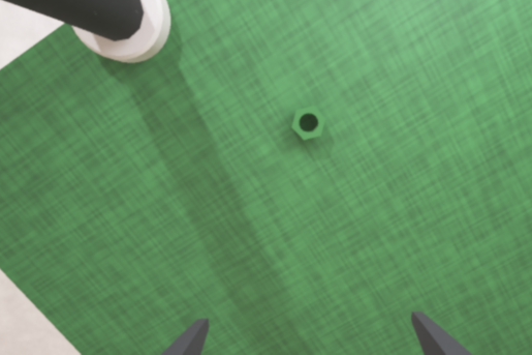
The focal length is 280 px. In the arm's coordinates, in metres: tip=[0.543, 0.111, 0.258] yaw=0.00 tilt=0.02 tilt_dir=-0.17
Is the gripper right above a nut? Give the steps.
Nut: at (319, 122)
Where the gripper would land: (301, 188)
Offset right in the image ≈ 0.022 m
Offset up in the image ≈ 0.076 m
Image right, in the arm's axes = (cos(yaw), sin(yaw)) = (cos(0.00), sin(0.00)) = (1.000, 0.000)
Image up, in the arm's axes = (-sin(yaw), cos(yaw)) = (0.000, 1.000)
Move = offset right × image right + offset up × image up = 0.022 × (1.000, 0.000) + 0.076 × (0.000, 1.000) = (0.022, 0.076) m
Target = tip + move = (0.543, 0.111) + (0.022, 0.076) = (0.565, 0.187) m
Length of the move = √(0.022² + 0.076²) = 0.079 m
Lined up (within 0.02 m)? 0.079 ≥ 0.02, so no
